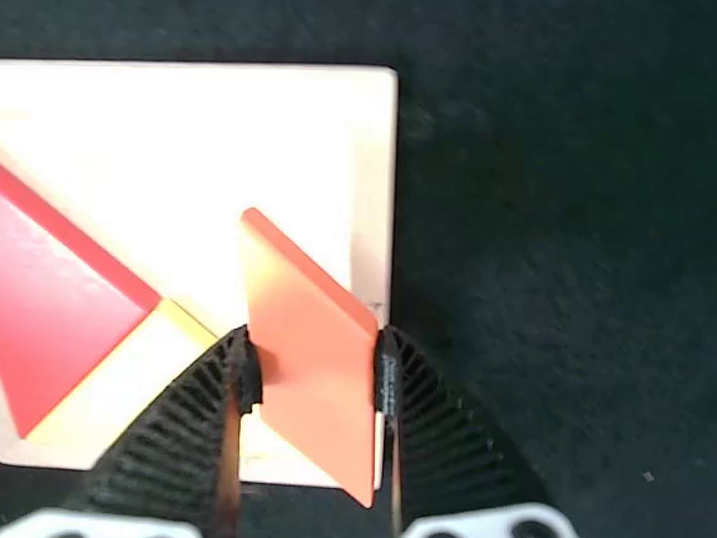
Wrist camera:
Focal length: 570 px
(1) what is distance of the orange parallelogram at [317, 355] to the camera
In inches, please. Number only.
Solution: 4.7
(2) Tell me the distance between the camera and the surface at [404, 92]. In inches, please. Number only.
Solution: 5.2
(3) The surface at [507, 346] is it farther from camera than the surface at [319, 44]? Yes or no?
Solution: yes
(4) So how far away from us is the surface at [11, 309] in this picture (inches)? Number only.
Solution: 6.0
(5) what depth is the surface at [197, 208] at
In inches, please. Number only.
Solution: 5.7
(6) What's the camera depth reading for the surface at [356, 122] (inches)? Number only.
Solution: 5.1
